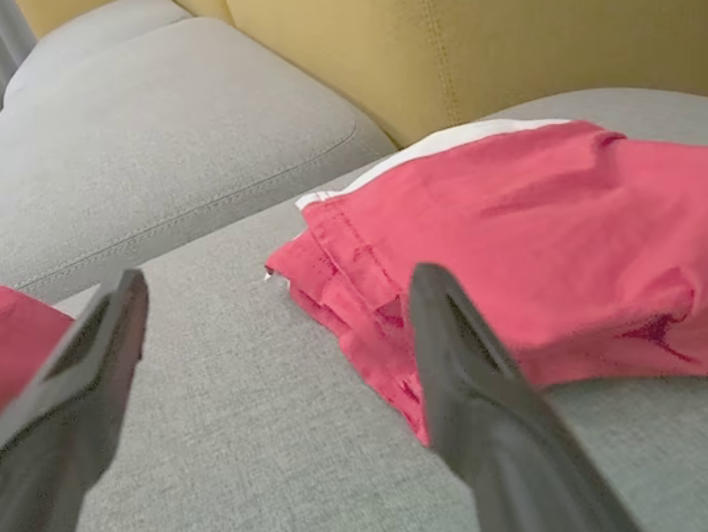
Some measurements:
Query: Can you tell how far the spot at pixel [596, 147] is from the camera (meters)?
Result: 0.308 m
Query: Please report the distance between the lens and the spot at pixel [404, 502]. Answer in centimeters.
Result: 21.2 cm
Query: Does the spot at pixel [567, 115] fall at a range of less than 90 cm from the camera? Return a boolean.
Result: true
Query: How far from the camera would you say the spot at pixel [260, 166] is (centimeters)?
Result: 59.9 cm
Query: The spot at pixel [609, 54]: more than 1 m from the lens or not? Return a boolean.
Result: false
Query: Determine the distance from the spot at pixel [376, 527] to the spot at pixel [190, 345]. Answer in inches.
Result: 5.5 in
